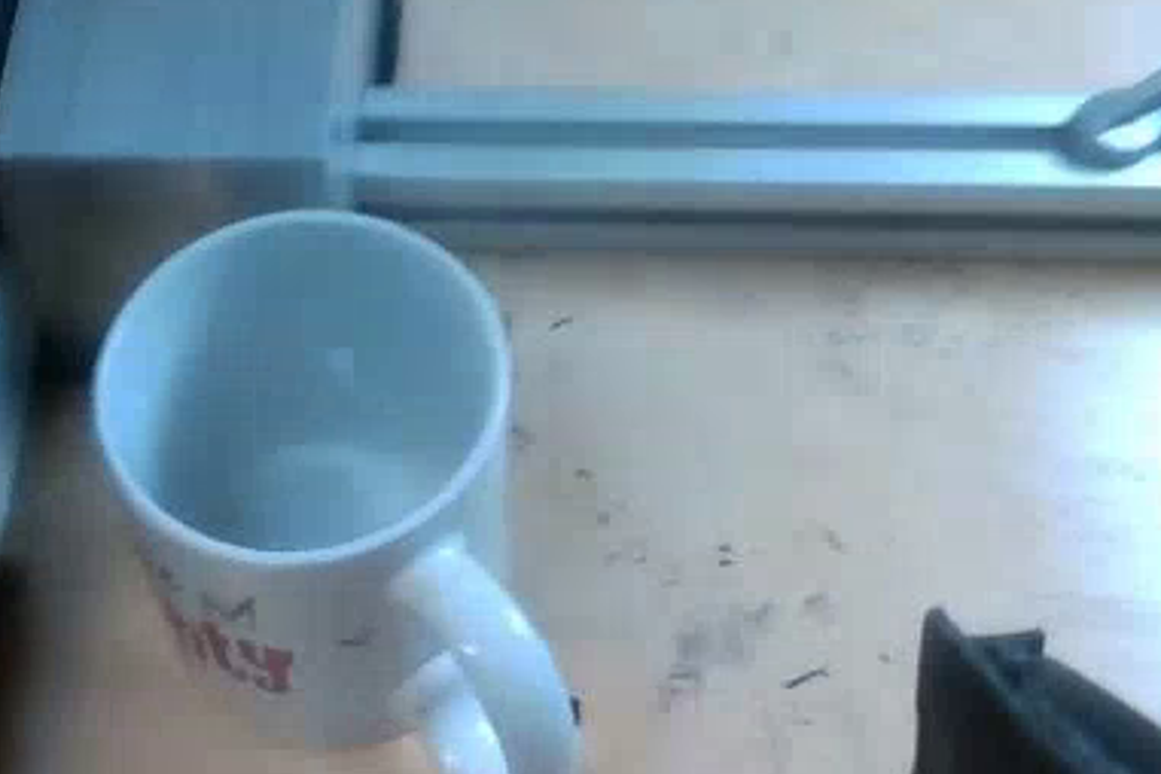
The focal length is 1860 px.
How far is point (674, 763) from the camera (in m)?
0.409
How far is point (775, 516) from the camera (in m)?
0.439
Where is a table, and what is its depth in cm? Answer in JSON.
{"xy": [842, 550], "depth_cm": 43.3}
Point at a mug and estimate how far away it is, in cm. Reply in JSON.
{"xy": [294, 458], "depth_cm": 42.8}
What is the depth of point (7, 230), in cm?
42.7
